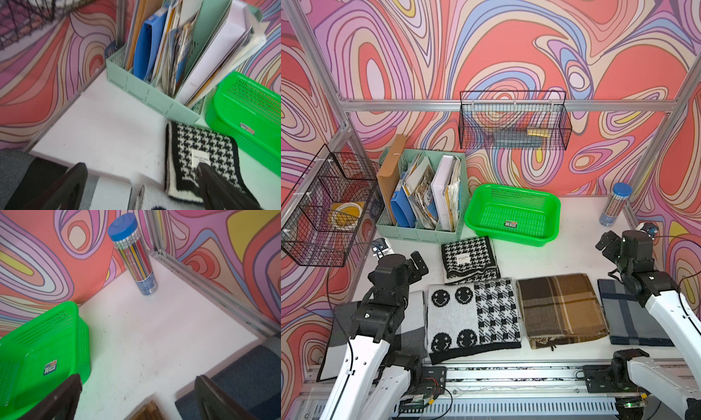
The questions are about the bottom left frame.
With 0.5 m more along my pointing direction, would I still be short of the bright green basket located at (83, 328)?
No.

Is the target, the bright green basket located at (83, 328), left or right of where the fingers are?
left

